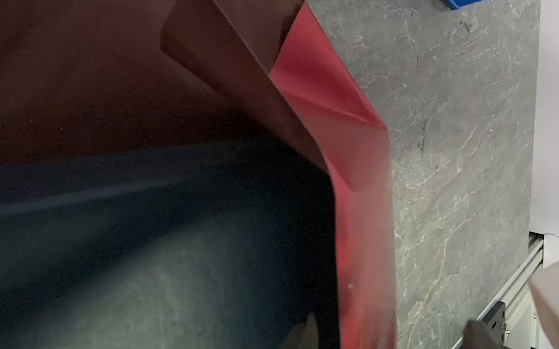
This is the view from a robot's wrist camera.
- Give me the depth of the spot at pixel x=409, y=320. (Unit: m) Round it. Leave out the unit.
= 0.36
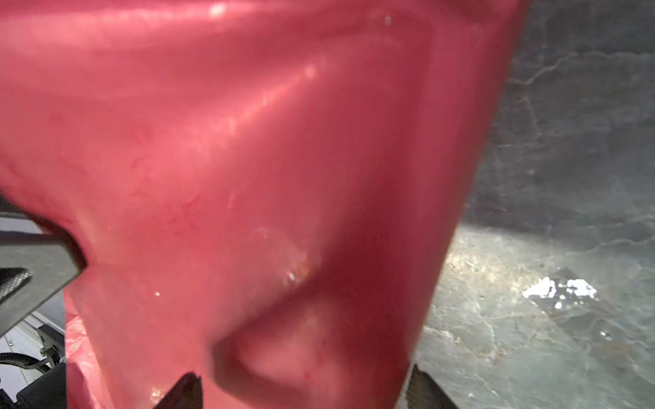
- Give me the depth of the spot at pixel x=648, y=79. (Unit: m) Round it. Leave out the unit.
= 0.10
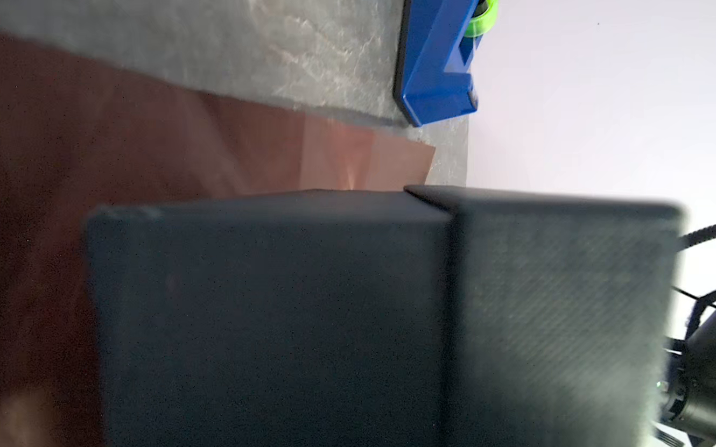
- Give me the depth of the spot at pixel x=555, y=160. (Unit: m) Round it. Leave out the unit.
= 0.66
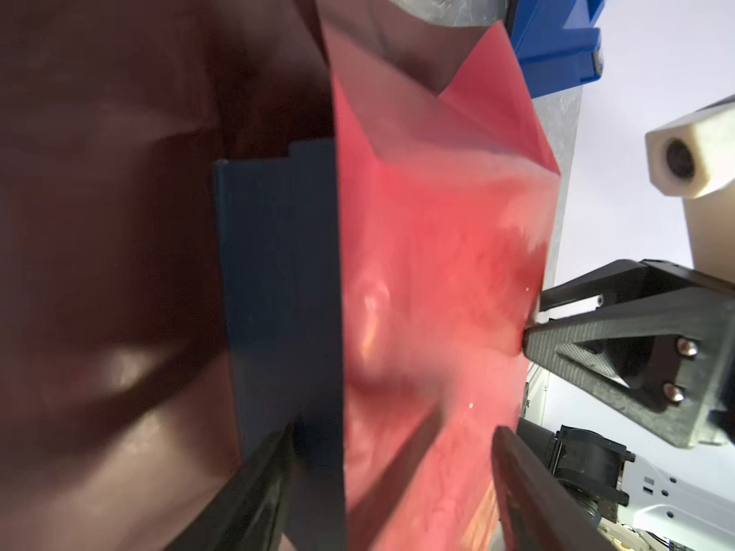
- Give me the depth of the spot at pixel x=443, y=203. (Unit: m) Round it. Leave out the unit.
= 0.07
